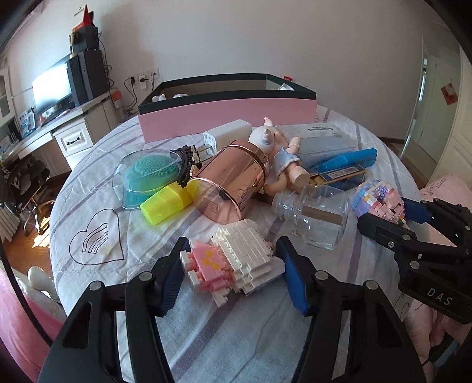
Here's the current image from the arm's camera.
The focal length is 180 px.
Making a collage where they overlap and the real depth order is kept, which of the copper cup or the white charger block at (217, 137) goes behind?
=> the white charger block
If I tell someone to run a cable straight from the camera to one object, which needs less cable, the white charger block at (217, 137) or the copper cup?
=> the copper cup
